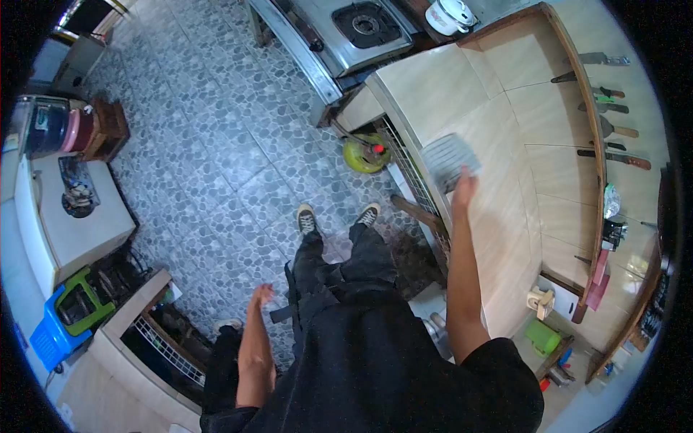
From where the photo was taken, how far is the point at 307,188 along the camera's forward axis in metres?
1.376

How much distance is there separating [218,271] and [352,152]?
122.7 centimetres

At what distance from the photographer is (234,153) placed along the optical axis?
125.1cm

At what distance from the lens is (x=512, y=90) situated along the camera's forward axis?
608 millimetres

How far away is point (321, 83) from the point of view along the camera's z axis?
716mm

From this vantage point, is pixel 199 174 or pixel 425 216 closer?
pixel 425 216

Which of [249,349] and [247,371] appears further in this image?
[249,349]

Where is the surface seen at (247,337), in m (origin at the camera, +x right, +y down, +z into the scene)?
(-0.221, 0.290, 0.451)

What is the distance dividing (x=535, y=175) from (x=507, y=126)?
0.325 meters

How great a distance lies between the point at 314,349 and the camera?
40.4 centimetres

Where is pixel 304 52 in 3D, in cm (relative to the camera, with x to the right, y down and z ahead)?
(-13.3, -64.6, 67.8)

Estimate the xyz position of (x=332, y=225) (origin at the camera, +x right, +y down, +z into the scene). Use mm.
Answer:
(-40, 49, 1461)

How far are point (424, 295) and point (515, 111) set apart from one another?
63.33 inches

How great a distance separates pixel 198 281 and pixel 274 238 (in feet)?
2.409

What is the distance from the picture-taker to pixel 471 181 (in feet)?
1.476

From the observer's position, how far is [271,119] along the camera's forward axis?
124.0 centimetres

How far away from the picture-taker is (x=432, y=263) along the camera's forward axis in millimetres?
1660

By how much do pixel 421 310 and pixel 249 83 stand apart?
231.1cm

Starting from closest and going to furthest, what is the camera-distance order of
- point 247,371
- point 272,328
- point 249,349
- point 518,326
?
point 247,371
point 249,349
point 272,328
point 518,326

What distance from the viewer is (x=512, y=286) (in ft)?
2.771

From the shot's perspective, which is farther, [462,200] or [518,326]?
[518,326]

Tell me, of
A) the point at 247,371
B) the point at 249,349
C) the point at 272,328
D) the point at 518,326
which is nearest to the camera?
the point at 247,371

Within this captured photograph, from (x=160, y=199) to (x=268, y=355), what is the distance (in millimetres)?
1453
